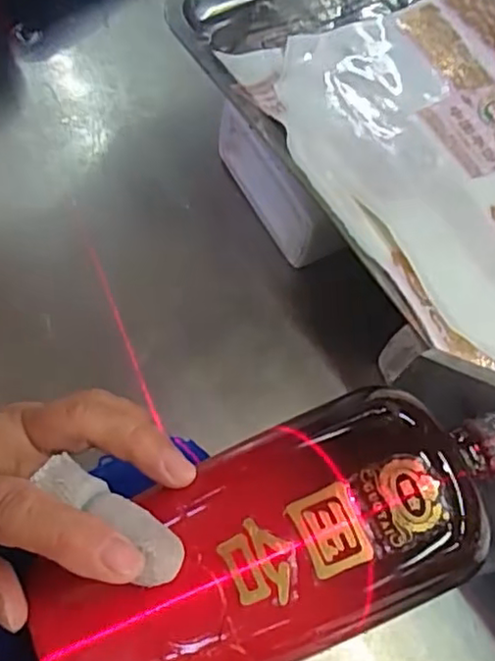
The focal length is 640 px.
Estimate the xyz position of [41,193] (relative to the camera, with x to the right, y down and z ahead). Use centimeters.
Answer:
(-13.5, -8.5, 42.1)

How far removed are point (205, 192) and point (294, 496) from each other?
0.265 meters

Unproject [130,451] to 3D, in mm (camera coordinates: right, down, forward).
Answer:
(-44, 46, 230)

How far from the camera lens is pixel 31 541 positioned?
192 mm

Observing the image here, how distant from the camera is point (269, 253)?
41.6 cm

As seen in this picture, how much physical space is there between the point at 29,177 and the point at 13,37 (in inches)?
4.75

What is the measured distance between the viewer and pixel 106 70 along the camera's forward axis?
0.469 m

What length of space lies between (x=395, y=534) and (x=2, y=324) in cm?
27.4

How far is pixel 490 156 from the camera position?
408 mm

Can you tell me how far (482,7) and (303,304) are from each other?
0.222 metres

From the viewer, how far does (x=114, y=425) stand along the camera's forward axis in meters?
0.230

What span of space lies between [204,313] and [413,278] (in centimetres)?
12.6

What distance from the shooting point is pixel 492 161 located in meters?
0.406

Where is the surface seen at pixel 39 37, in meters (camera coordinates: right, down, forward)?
(-0.148, -0.201, 0.471)

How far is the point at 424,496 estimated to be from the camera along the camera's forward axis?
0.209 m

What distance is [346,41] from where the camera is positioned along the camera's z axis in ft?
1.425

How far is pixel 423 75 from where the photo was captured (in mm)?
432

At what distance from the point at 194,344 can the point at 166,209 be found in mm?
96
